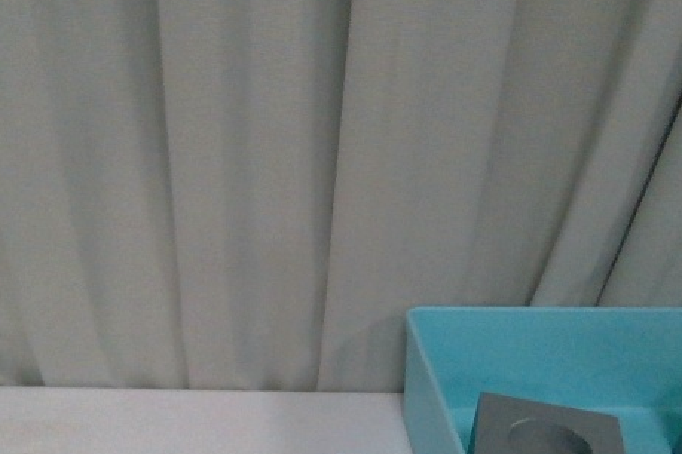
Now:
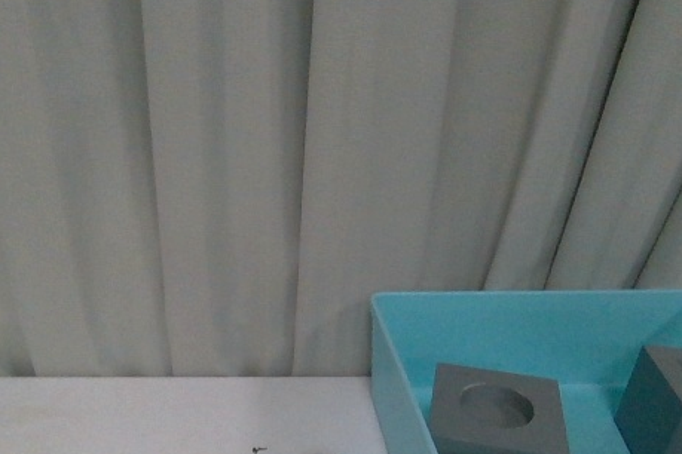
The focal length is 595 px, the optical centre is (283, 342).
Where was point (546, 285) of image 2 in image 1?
[600, 298]
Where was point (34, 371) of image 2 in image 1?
[42, 380]
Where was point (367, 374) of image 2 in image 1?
[399, 392]
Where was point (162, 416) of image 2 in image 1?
[177, 435]
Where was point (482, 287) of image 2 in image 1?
[530, 300]
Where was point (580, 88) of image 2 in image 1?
[658, 83]
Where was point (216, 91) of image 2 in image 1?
[240, 84]
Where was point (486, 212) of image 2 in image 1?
[539, 221]
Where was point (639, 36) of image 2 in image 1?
out of view
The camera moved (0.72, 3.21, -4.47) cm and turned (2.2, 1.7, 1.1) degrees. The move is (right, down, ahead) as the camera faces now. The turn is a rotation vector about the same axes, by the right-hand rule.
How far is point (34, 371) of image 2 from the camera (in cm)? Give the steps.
In image 1: (42, 380)
Lens distortion: small
Without the rotation = (42, 380) rotated by (-2.2, -1.7, -1.1) degrees = (21, 409)
Disparity in y = 409 - 371 = 38 px
Pixels from centre = 409 - 342 = 67 px
Depth = (focal length × move down - pixels from centre × move ahead) / disparity = (595 × 3.21 - 67 × (-4.47)) / 38 = (1909.95 - (-299.49)) / 38 = 2209.44 / 38 = 58.1 cm
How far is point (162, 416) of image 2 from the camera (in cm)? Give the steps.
In image 1: (177, 435)
Lens distortion: small
Without the rotation = (177, 435) rotated by (-2.2, -1.7, -1.1) degrees = (160, 461)
Disparity in y = 461 - 416 = 45 px
Pixels from centre = 461 - 342 = 119 px
Depth = (focal length × move down - pixels from centre × move ahead) / disparity = (595 × 3.21 - 119 × (-4.47)) / 45 = (1909.95 - (-531.93)) / 45 = 2441.88 / 45 = 54.3 cm
